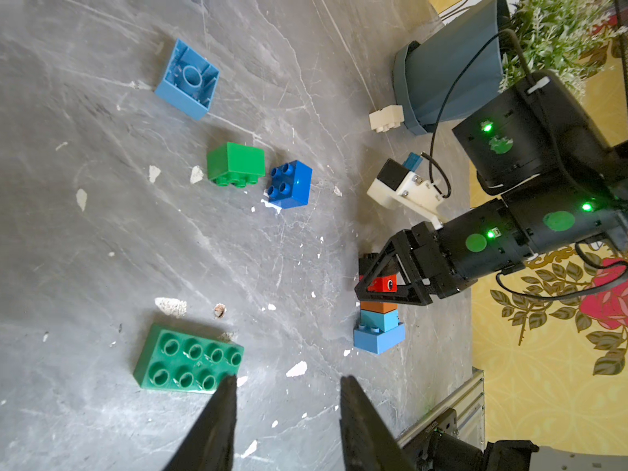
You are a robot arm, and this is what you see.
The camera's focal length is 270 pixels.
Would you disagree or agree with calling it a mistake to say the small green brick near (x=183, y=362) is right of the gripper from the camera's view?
Agree
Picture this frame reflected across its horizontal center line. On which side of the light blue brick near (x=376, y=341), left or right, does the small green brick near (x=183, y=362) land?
Left
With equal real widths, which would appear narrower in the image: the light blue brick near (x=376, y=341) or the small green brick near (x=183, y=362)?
The light blue brick
